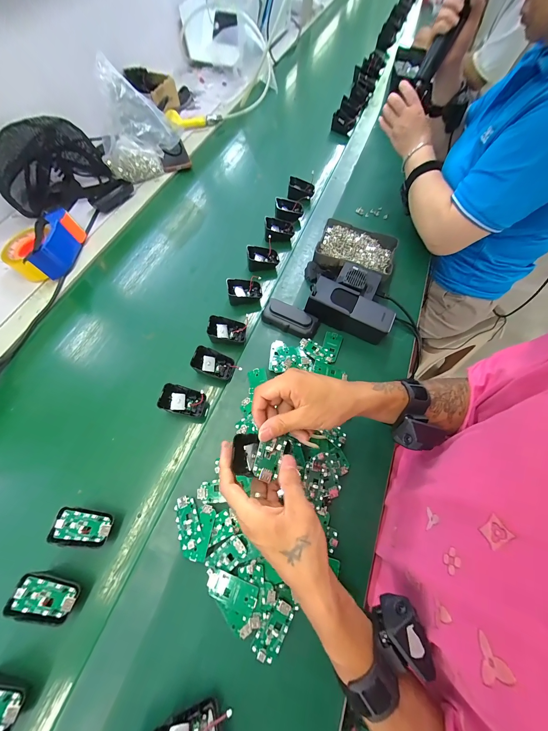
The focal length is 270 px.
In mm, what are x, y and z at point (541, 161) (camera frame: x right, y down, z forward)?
(415, -316, 414)

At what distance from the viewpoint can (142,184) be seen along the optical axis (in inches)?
27.90

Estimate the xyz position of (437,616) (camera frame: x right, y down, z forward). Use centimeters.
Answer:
(14.2, 21.8, 23.1)

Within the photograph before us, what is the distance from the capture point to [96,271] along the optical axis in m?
0.662

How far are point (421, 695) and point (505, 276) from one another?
0.754m

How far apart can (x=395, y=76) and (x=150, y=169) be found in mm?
957

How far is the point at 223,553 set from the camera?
1.149 feet

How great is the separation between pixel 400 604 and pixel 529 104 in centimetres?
73.1

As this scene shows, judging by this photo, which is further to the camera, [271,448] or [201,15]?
[201,15]

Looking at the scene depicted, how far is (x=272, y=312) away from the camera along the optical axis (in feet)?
1.646

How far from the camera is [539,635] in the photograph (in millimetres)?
158

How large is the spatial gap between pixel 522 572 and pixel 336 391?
0.611 ft

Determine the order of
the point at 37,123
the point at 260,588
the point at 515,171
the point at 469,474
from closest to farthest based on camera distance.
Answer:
the point at 469,474 < the point at 260,588 < the point at 515,171 < the point at 37,123

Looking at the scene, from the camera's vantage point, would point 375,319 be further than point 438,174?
No

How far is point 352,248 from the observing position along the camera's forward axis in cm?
57.9

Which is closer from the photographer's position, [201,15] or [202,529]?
[202,529]

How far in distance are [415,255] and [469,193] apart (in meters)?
0.164

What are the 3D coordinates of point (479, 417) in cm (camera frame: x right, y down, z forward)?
(25.4, 6.4, 32.9)

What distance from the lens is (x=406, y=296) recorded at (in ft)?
1.976

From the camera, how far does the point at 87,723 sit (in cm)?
30.1

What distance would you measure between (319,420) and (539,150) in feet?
1.774

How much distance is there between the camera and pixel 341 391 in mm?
293

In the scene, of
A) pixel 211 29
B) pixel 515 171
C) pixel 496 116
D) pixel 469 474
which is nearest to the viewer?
pixel 469 474
